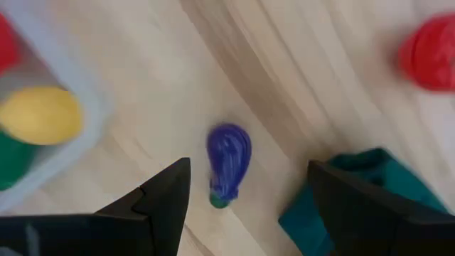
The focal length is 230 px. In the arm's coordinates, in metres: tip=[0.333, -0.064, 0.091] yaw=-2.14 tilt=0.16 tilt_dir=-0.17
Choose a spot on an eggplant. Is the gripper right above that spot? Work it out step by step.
Eggplant: at (227, 160)
Spot straight below the gripper: (246, 135)
Gap right in the image ≈ -0.014 m
Gap up in the image ≈ -0.019 m
Image right, in the arm's axes = (cos(yaw), sin(yaw)) = (cos(-2.14), sin(-2.14)) = (-0.539, -0.842)
Image up, in the arm's axes = (-sin(yaw), cos(yaw)) = (0.842, -0.539)
Move = gap right × image right + gap up × image up = -0.014 × (-0.539, -0.842) + (-0.019) × (0.842, -0.539) = (-0.008, 0.022) m
New position = tip + move = (0.333, -0.064) + (-0.008, 0.022) = (0.325, -0.042) m
Length of the move = √((-0.008)² + 0.022²) = 0.023 m
Lined up (within 0.02 m)? 0.023 ≥ 0.02, so no
